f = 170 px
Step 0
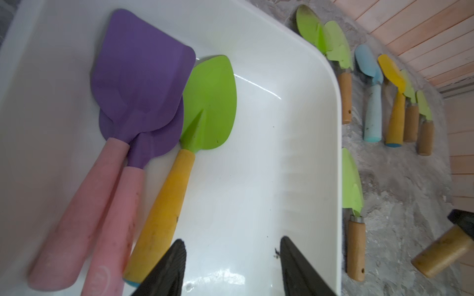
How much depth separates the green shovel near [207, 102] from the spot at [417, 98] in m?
about 0.252 m
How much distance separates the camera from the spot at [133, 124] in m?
about 0.146 m
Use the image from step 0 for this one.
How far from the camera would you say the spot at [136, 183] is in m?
about 0.136 m
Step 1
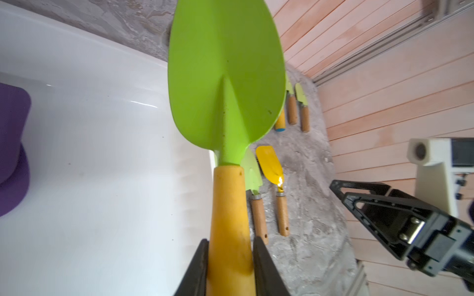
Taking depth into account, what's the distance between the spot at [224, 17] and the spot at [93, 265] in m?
about 0.234 m
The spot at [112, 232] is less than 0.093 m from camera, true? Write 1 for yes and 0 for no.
0
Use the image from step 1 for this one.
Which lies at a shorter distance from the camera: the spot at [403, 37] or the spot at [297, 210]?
the spot at [297, 210]
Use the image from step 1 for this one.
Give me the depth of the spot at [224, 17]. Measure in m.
about 0.091 m
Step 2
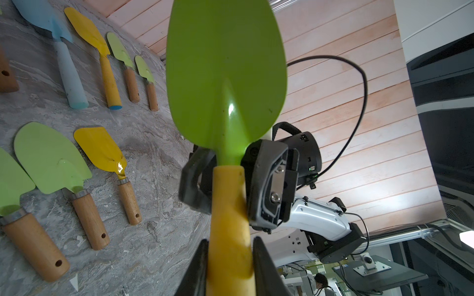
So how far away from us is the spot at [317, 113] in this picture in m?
about 0.693 m
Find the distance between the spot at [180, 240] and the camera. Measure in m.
about 0.459 m
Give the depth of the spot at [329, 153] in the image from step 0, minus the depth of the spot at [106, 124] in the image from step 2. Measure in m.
-0.167 m
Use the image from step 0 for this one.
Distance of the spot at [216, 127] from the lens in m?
about 0.181 m
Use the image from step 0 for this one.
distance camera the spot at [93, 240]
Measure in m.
about 0.118 m
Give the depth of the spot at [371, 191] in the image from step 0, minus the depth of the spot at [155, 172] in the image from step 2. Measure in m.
-0.127 m
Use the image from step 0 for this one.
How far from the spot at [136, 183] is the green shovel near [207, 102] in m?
about 0.100 m
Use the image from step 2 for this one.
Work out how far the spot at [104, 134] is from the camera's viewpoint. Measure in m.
about 0.319 m
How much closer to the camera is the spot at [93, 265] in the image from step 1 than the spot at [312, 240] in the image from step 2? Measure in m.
0.253 m
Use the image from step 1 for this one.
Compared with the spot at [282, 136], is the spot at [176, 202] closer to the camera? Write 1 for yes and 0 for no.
1
